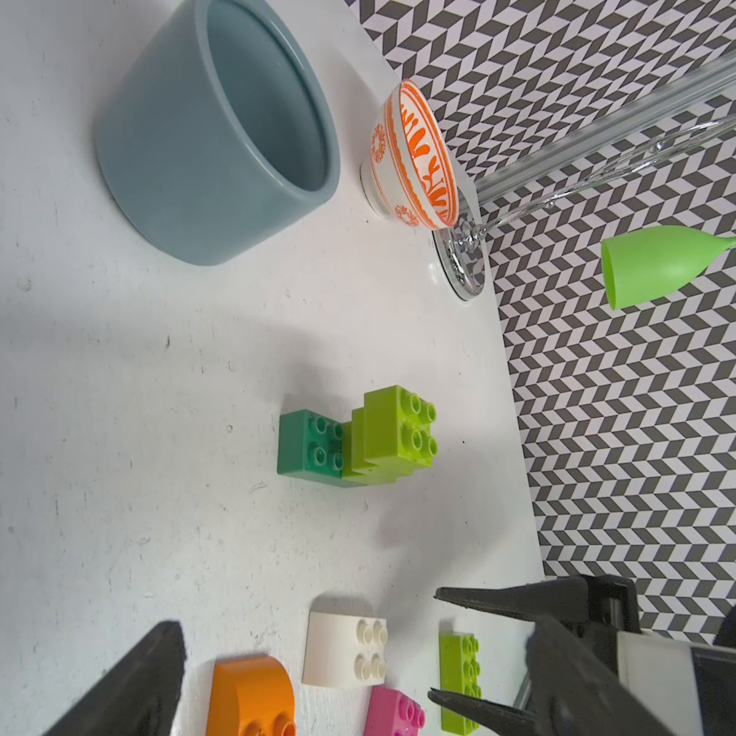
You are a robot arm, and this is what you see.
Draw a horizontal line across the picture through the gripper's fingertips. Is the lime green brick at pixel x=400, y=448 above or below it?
In the picture, the lime green brick at pixel x=400, y=448 is above the gripper's fingertips.
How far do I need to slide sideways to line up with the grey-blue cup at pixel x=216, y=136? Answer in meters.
That's 0.041 m to the left.
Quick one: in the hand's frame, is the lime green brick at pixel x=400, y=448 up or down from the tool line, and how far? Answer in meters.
You'd move 0.021 m down.
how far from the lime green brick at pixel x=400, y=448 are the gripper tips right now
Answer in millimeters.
109 mm away.
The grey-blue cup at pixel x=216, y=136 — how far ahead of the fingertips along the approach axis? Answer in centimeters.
Estimated 10.1 cm.
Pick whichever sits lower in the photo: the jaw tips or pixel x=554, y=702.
Pixel x=554, y=702 is lower in the photo.
